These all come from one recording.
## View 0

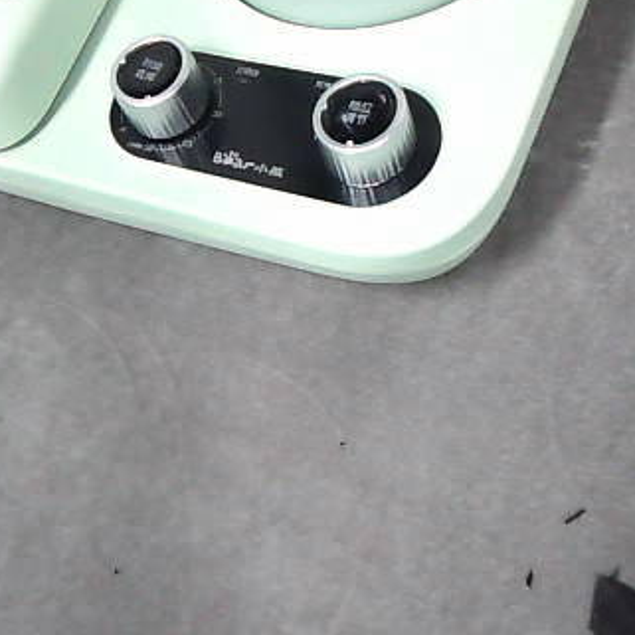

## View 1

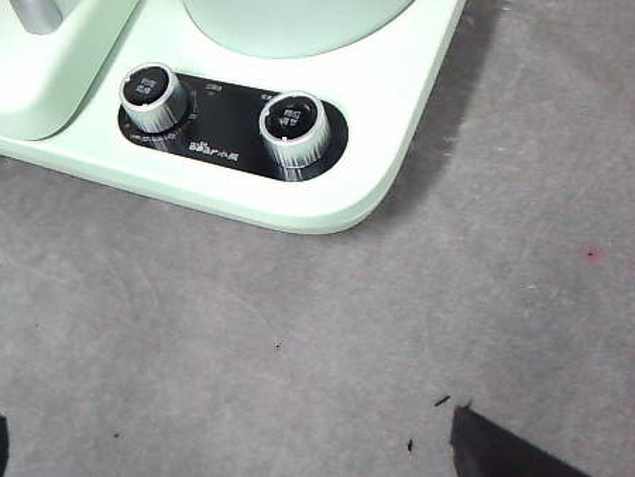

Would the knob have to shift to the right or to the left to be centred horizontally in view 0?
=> Right
